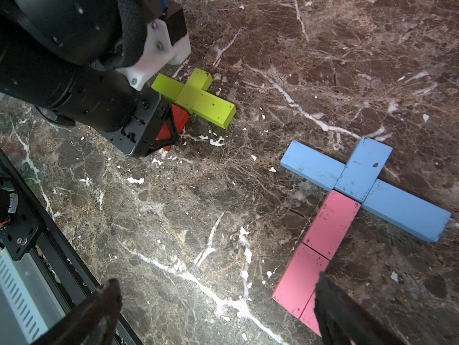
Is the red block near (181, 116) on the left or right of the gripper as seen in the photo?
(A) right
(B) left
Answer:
(B) left
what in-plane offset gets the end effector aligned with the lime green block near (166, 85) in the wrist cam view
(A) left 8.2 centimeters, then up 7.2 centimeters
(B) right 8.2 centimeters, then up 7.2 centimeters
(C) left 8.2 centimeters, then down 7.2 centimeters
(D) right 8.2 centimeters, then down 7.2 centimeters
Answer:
(A) left 8.2 centimeters, then up 7.2 centimeters
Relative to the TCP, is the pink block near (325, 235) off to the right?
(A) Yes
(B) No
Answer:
(A) Yes
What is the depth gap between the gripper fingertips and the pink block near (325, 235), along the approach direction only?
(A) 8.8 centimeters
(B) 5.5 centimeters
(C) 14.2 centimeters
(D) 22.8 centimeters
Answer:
(A) 8.8 centimeters
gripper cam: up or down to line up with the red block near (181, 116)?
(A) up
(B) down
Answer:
(A) up
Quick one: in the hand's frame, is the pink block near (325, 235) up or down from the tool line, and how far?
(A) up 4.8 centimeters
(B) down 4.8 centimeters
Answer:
(B) down 4.8 centimeters
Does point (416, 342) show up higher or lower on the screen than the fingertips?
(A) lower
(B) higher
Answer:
(A) lower
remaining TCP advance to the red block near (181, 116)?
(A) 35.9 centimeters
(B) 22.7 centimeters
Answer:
(B) 22.7 centimeters
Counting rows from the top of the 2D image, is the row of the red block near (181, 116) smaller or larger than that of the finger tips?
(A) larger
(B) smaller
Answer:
(B) smaller
